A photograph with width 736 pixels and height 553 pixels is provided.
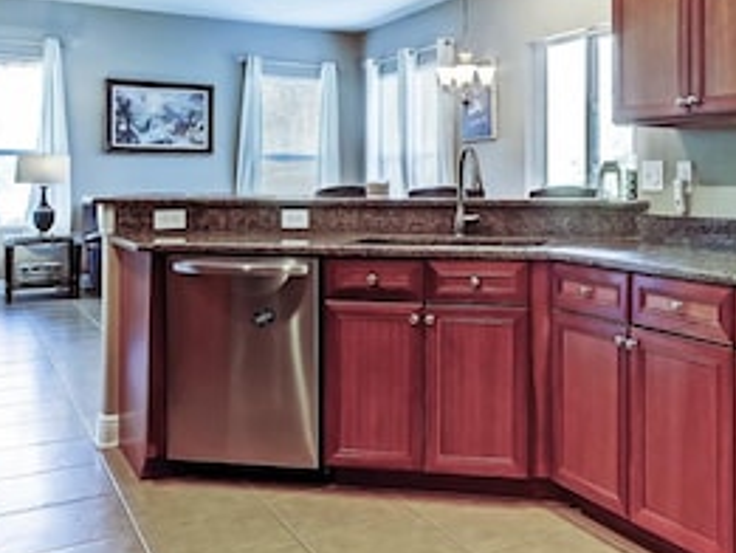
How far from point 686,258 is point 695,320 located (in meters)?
0.32

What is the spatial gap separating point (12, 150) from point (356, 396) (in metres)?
6.44

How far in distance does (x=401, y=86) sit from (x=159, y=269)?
5.74 meters

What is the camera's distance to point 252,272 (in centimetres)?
332

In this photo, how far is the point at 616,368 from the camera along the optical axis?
8.86 ft

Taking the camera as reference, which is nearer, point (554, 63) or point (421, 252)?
point (421, 252)

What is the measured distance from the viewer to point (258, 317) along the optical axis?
339cm

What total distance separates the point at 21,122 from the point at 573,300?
7103mm

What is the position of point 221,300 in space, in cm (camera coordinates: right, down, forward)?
(-50, 7, 343)

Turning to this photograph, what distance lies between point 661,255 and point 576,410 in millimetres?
582

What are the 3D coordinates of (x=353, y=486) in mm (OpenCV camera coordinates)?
(-24, 737, 3399)

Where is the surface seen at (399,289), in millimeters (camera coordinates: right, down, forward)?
(122, 37, 3195)

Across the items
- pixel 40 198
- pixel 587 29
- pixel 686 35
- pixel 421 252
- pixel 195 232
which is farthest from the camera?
pixel 40 198

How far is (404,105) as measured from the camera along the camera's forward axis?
8.83 metres

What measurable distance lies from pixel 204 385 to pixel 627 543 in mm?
1626

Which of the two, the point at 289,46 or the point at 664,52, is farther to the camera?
the point at 289,46

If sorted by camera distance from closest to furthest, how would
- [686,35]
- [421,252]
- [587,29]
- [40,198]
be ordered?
1. [686,35]
2. [421,252]
3. [587,29]
4. [40,198]

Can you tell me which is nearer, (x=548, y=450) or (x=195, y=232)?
(x=548, y=450)

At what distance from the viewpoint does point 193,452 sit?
358cm

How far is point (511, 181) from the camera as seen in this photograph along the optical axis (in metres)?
7.35

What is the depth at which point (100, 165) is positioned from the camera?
900cm

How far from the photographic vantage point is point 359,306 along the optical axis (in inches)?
129

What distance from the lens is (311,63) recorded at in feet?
32.0
